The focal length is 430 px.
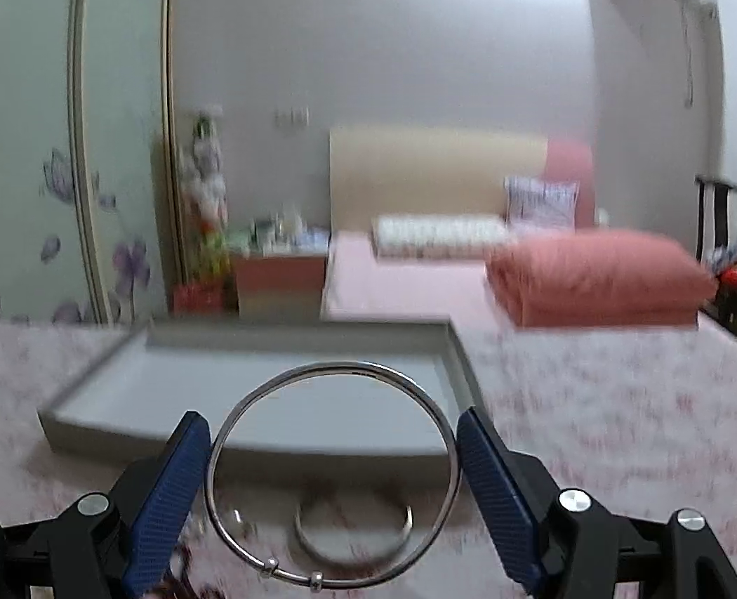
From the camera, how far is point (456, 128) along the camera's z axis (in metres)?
2.146

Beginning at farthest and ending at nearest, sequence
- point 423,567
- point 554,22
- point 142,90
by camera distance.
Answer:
point 554,22 > point 142,90 > point 423,567

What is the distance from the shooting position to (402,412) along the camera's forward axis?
0.336m

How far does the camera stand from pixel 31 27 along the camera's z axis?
2.924 ft

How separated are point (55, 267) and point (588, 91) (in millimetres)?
2756

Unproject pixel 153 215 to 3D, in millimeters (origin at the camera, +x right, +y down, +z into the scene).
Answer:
(-1088, -435, 1987)

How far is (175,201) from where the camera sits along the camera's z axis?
2174mm

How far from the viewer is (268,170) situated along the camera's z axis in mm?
2195

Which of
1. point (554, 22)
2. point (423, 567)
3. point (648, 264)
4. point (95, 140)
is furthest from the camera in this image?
point (554, 22)

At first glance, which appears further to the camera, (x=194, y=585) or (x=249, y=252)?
(x=249, y=252)

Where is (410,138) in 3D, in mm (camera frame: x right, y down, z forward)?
(226, -822, 2115)

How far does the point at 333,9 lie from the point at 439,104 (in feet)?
2.527

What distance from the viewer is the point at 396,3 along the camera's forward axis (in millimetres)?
1923

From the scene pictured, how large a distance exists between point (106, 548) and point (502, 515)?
0.078m

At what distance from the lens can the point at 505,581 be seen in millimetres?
183

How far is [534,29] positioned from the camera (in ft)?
6.450

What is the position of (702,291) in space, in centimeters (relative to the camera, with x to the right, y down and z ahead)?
(105.8, -2.8, 106.3)

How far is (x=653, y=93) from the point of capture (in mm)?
2062

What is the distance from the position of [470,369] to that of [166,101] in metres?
2.318

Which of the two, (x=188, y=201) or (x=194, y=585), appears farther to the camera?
(x=188, y=201)

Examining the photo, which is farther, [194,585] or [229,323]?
[229,323]

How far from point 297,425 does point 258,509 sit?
0.089m

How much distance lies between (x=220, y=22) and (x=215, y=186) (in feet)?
3.127
